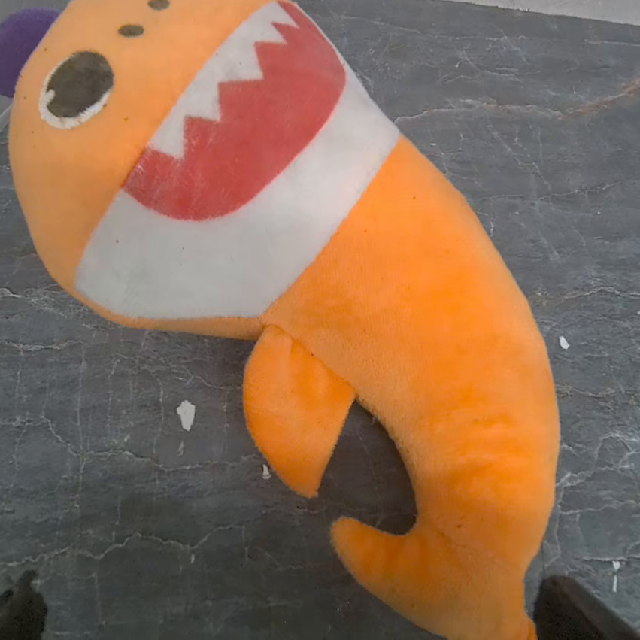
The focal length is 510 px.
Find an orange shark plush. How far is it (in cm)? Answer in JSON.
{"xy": [233, 204], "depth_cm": 13.8}
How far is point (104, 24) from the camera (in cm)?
15.0
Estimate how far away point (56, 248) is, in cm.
15.9
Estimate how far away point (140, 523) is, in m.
0.152
